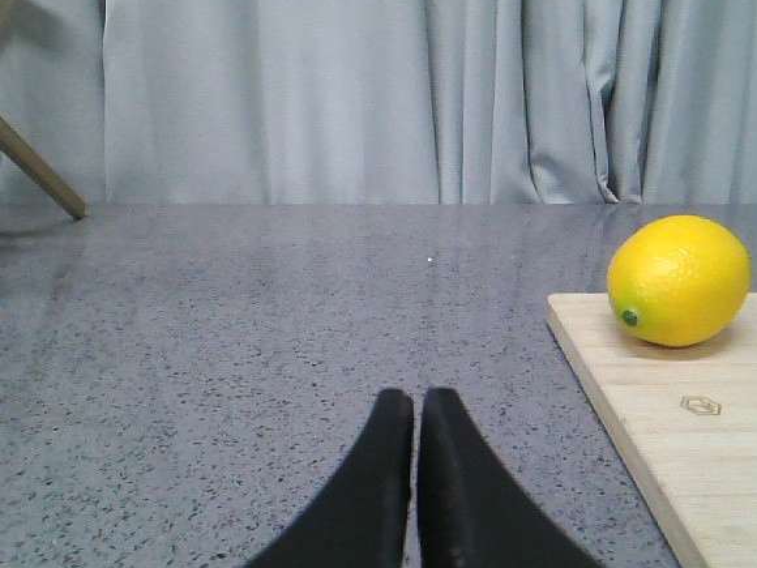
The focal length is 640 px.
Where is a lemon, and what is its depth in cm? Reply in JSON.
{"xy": [679, 282], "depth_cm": 32.2}
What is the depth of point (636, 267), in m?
0.33
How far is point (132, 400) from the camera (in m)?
0.34
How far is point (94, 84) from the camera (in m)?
0.70
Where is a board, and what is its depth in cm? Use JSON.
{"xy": [731, 461], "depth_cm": 25.7}
